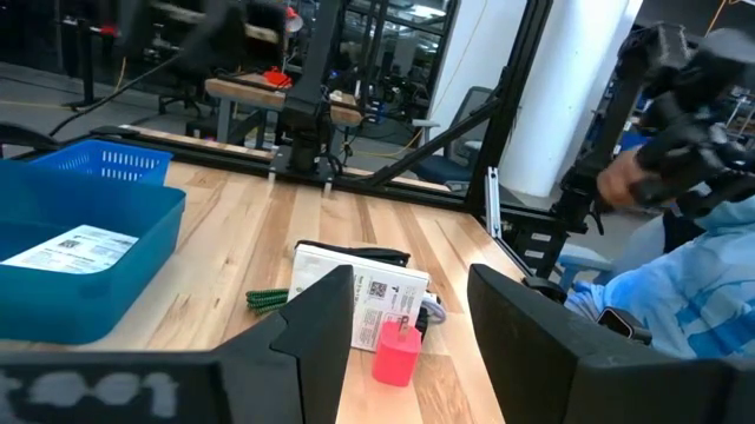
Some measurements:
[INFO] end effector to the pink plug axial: 16 centimeters
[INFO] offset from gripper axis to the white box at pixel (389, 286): 0 centimeters left, then 12 centimeters down
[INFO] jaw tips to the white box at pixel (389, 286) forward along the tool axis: 20 centimeters
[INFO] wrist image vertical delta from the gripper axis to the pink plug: 15 centimeters down
